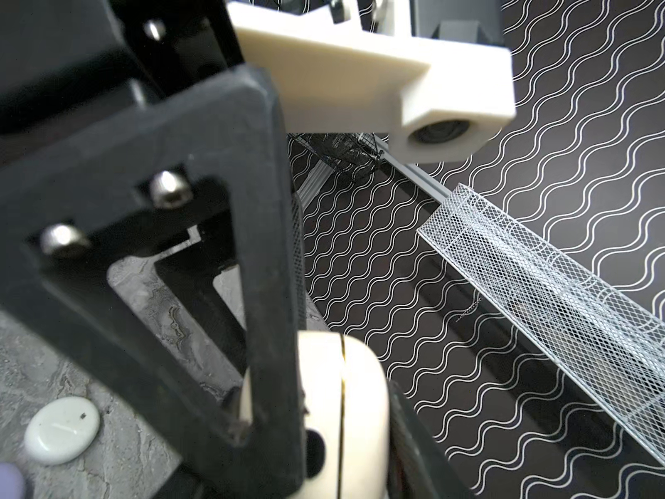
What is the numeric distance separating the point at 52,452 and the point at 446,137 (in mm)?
341

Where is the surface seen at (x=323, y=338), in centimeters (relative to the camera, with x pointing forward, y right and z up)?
(8.7, -0.3, -2.5)

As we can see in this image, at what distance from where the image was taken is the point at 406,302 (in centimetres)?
64.8

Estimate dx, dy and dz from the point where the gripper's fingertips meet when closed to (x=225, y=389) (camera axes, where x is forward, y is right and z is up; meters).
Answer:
(0.282, -0.140, -0.131)

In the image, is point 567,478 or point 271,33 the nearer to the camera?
point 271,33

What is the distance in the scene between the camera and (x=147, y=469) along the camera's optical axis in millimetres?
259

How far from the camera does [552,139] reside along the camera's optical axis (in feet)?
1.821

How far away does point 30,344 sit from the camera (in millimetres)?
257

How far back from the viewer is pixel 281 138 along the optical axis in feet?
0.169

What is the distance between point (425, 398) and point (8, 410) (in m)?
0.610

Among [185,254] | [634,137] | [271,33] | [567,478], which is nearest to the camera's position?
[271,33]

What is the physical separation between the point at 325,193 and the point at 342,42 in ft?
2.513

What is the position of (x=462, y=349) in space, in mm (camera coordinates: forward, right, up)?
(572, 251, -183)

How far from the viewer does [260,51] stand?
0.248 ft

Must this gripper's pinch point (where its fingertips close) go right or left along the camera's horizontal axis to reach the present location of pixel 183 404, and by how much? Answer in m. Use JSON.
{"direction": "left", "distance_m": 0.020}

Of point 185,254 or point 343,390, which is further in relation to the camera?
point 185,254

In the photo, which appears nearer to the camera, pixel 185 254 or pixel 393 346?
pixel 185 254

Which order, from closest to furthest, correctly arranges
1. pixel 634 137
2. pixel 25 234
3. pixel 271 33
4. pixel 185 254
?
pixel 25 234, pixel 271 33, pixel 185 254, pixel 634 137

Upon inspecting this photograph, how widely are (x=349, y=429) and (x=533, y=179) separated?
25.06 inches

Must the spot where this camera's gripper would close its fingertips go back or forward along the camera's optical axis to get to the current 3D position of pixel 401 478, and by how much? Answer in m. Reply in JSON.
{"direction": "back", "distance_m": 0.018}

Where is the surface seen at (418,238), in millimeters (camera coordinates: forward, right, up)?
(661, 195, 26)

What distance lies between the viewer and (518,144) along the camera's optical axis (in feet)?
1.915

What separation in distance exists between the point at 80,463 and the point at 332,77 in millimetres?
344

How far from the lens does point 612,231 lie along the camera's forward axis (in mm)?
490

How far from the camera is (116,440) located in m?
0.255

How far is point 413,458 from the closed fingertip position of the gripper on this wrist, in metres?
0.038

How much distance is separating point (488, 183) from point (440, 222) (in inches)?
7.51
